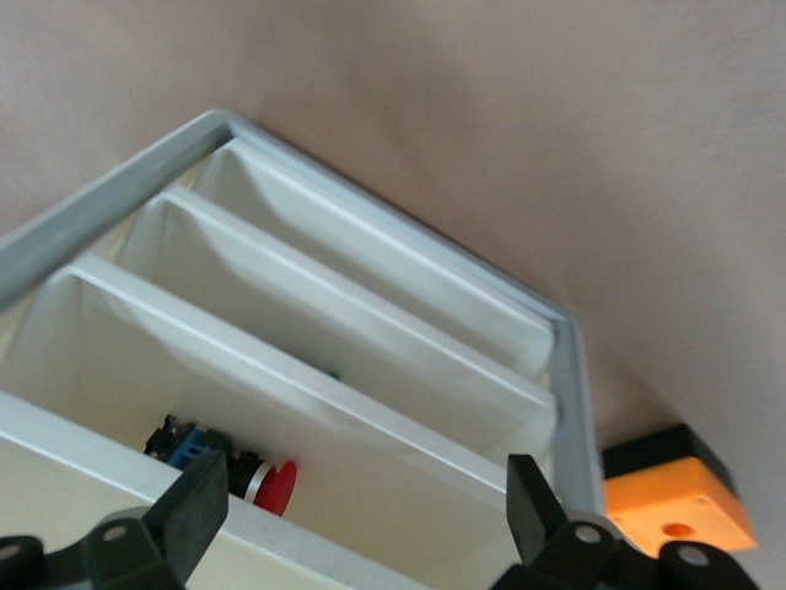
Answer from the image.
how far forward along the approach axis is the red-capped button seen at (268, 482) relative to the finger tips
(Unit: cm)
8.2cm
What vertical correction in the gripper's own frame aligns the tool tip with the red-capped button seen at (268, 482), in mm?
down: 41mm
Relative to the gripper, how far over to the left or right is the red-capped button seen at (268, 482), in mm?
left: 58mm
